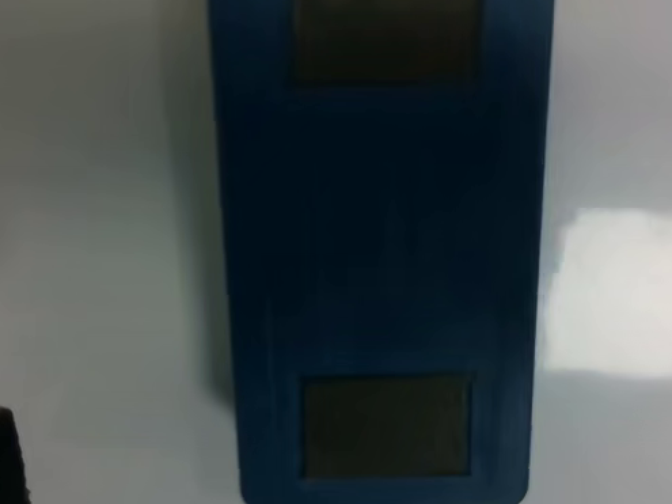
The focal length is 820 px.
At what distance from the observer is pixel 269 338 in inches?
5.55

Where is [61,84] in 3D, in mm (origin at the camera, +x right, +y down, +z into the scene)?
(-49, -30, 152)

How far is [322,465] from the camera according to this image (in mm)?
147

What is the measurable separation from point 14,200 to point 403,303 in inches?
2.97

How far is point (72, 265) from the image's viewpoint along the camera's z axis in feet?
0.522

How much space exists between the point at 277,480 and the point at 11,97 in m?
0.084

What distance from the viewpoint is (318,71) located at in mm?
130

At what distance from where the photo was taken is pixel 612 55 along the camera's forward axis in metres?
0.152

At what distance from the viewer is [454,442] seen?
146 mm

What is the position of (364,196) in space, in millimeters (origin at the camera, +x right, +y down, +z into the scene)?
(5, -9, 135)

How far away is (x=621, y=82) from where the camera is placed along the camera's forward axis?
0.153m

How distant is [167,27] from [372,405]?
0.077m

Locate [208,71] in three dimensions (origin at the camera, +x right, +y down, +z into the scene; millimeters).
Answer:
(-23, -33, 153)

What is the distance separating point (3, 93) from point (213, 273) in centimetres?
4.9

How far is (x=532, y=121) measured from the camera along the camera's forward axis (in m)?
0.131

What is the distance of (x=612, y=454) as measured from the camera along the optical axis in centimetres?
16.8

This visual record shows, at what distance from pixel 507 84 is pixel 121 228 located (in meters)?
0.076

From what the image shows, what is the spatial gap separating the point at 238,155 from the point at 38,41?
0.047m
